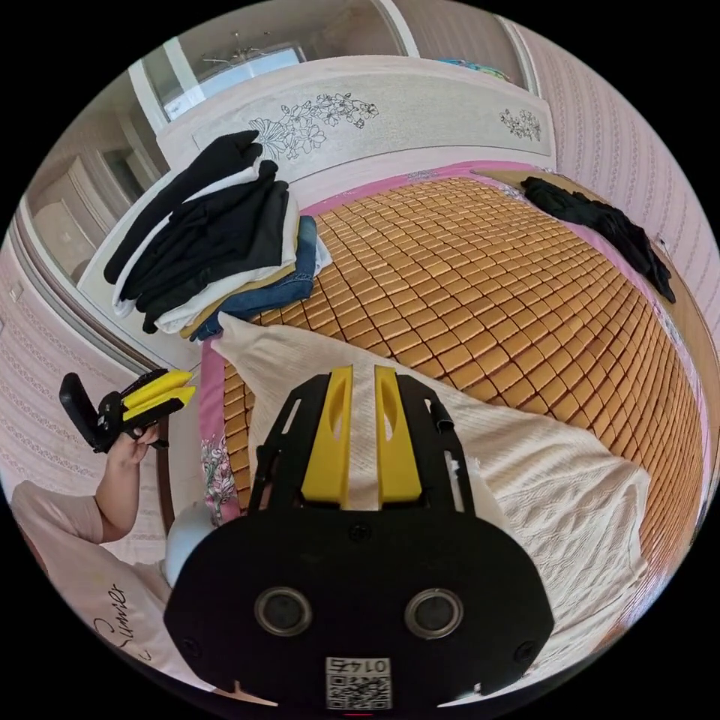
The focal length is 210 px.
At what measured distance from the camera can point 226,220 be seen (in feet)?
0.722

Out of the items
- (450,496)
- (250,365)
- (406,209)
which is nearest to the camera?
(450,496)

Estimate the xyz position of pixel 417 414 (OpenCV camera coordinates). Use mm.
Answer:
(25, 20, 84)

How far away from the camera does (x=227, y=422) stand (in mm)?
287

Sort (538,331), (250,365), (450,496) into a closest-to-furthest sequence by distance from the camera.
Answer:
(450,496), (538,331), (250,365)

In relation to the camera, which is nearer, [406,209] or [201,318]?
[201,318]

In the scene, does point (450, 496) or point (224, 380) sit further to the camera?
point (224, 380)

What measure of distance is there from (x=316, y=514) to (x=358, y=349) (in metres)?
0.232

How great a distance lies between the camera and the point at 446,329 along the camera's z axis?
270 millimetres

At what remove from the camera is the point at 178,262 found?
22.7 cm

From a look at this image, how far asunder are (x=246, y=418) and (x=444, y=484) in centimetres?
29.5

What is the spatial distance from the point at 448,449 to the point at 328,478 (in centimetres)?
4.4

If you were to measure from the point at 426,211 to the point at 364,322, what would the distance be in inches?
15.82

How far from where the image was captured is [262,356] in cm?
31.3

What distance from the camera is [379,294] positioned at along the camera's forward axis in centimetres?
32.8

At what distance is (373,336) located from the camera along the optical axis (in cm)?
29.4

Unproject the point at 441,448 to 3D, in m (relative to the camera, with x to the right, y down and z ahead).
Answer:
(0.031, 0.030, 0.070)

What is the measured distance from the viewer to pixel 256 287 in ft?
1.054

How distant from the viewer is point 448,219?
16.10 inches

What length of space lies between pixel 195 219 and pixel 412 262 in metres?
0.361

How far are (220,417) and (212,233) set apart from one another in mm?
279

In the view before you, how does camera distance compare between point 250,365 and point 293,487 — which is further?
point 250,365

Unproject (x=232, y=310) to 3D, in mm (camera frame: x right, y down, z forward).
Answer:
(-232, -105, 345)
